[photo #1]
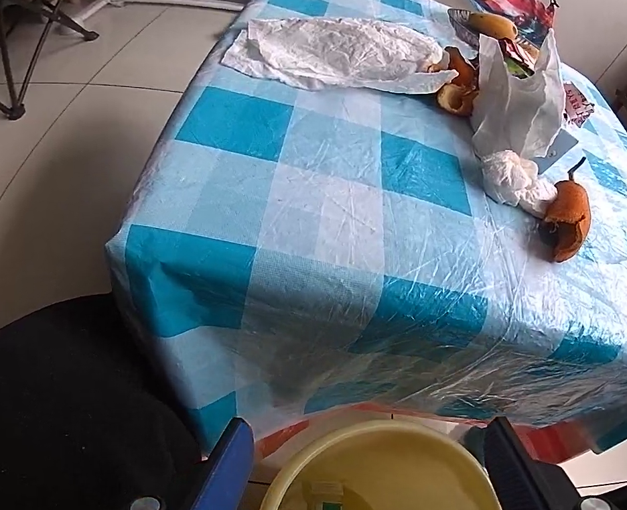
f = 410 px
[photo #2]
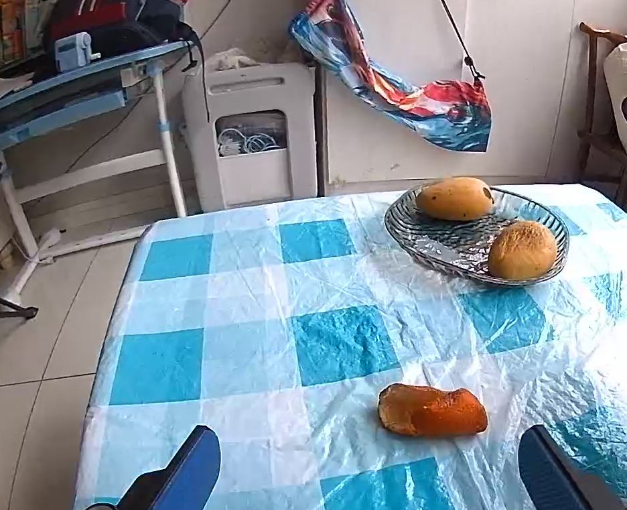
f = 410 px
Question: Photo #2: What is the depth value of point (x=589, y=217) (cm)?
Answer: Roughly 34.8 centimetres.

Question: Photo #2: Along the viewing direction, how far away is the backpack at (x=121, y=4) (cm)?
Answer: About 69.7 centimetres.

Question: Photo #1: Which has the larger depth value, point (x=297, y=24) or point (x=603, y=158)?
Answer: The more distant is point (x=603, y=158).

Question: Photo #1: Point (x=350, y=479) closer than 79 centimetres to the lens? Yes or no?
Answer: yes

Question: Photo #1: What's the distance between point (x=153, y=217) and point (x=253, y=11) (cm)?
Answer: It's about 25.1 centimetres.

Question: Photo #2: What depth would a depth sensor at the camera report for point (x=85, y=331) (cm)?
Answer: 91.3 centimetres or so.

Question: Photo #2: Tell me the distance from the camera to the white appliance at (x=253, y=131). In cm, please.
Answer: Maybe 113.5 centimetres.

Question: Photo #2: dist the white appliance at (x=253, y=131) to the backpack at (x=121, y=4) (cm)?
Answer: The distance is about 54.0 centimetres.

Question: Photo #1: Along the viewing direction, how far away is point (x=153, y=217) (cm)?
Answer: That's 16.9 centimetres.

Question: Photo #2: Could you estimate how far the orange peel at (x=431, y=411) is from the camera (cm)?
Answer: The depth is 16.8 centimetres.

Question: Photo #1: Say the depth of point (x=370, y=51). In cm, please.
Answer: 27.2 centimetres.

